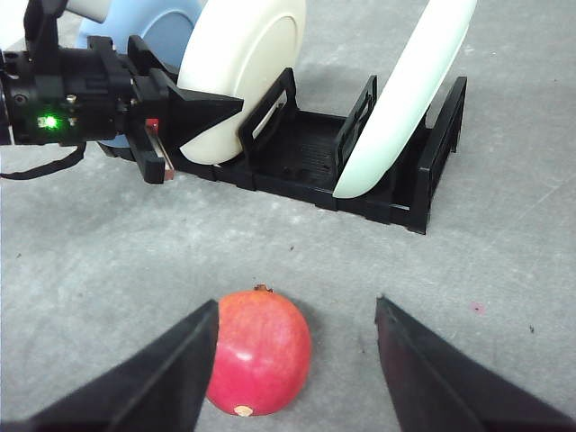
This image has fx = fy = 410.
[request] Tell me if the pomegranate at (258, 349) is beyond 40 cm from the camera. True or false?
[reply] false
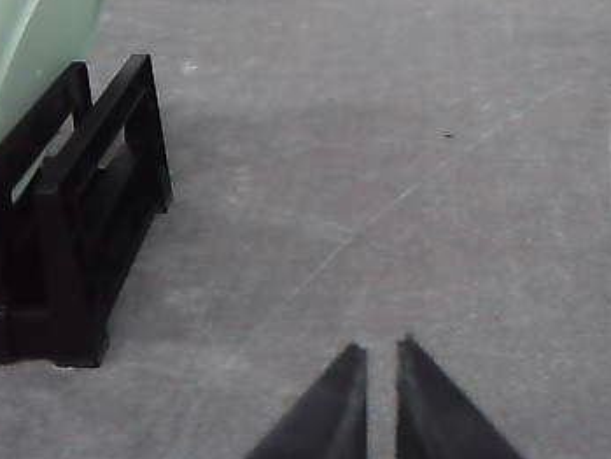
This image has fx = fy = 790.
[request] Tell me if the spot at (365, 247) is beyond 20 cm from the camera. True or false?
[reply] true
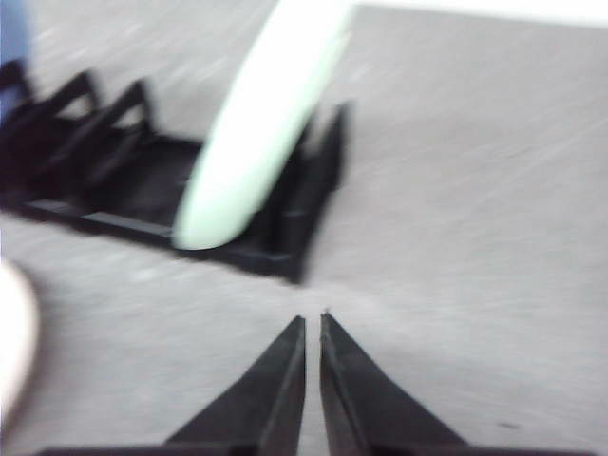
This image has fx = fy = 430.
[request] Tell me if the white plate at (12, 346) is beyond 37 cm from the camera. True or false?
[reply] false
